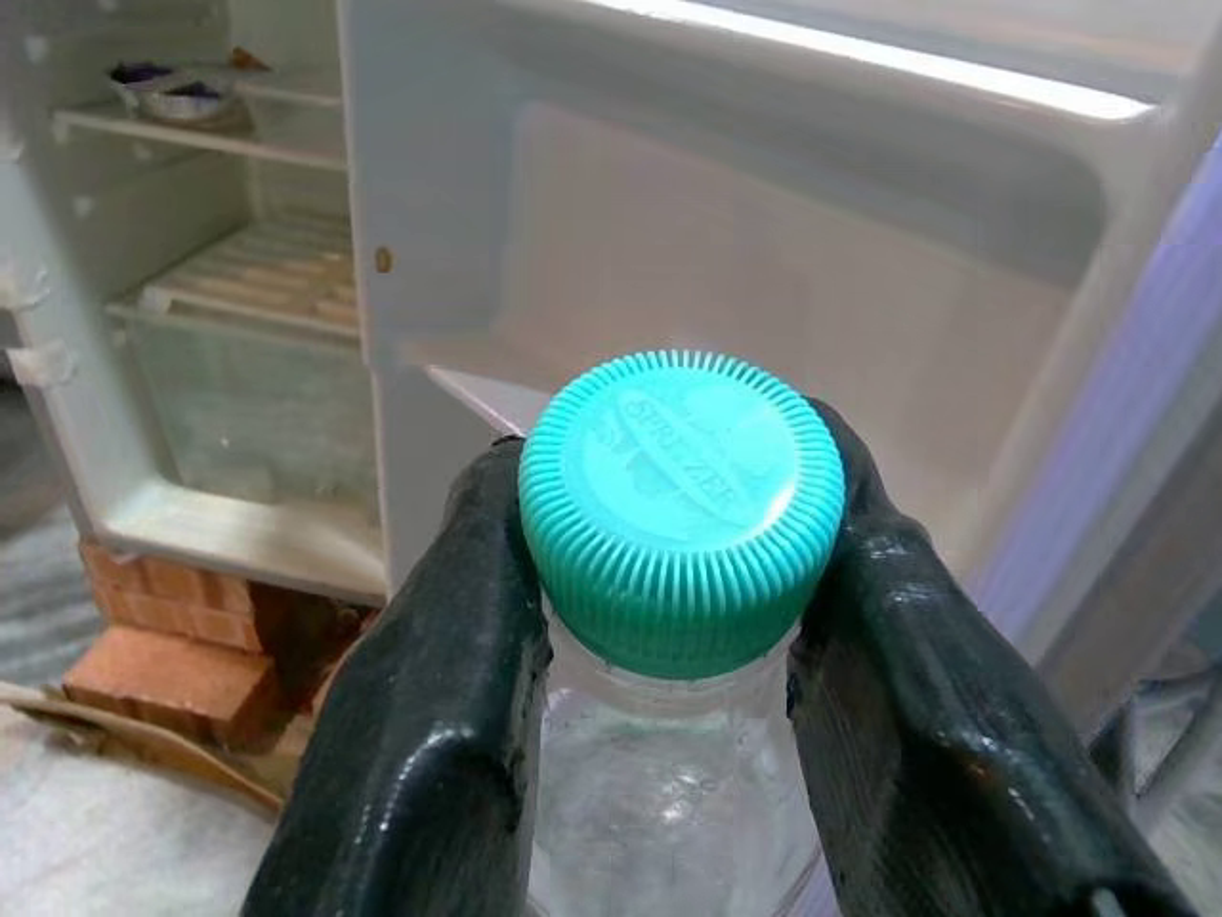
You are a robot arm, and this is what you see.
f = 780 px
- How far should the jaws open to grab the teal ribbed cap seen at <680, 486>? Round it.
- It measures about 3 centimeters.
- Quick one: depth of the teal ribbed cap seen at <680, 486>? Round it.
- Somewhere near 7 centimeters.
